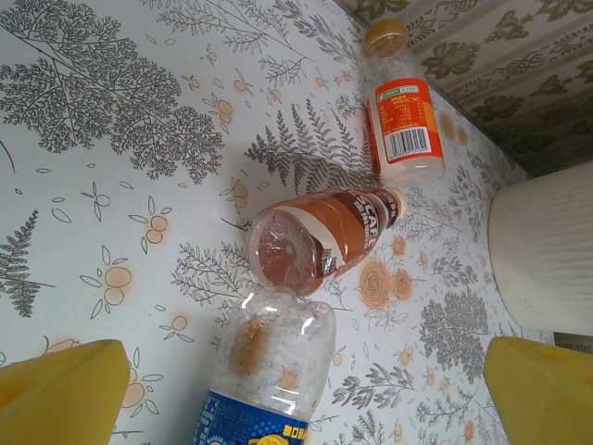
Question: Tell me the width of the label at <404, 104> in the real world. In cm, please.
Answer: 4.8 cm

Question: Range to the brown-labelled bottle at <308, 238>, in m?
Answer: 0.197 m

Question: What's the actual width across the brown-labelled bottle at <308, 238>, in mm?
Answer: 54 mm

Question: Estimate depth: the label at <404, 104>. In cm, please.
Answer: 31.5 cm

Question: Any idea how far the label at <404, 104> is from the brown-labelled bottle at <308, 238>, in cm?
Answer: 18.5 cm

